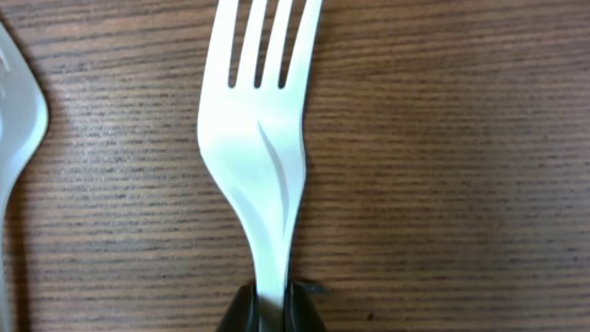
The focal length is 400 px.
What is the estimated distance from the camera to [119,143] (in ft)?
0.32

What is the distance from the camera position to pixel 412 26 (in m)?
0.10

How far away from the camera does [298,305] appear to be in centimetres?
8.1

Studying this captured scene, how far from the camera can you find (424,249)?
0.10m

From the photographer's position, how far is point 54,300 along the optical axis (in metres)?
0.10

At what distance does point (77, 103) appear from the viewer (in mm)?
97

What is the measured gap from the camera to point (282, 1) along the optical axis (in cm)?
10.1

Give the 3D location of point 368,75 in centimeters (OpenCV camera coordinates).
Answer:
(1.9, -2.3, 10.3)

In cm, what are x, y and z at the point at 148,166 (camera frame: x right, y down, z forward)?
(-3.7, 0.0, 9.8)

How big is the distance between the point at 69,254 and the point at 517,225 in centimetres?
11.6

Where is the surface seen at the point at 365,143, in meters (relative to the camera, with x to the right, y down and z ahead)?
(0.018, -0.006, 0.103)

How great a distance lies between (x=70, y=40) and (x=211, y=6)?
37 millimetres

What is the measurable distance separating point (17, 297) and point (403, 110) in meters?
0.11

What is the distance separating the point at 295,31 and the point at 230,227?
0.05 metres

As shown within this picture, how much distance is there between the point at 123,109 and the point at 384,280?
79 mm

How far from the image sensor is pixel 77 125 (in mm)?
97

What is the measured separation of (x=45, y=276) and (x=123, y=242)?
2.1 centimetres

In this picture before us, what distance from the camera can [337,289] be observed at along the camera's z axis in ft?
0.34
